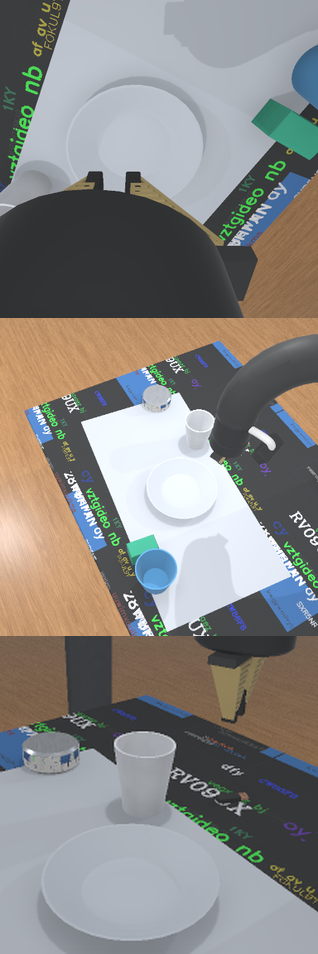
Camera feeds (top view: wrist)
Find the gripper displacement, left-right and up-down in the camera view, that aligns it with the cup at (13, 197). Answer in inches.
5.3 inches left; 4.5 inches down
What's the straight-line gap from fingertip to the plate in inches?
about 8.6 inches
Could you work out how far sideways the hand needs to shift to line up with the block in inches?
7.4 inches right
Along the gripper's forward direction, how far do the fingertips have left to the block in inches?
about 6.3 inches
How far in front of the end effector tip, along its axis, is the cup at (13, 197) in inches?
about 5.2 inches
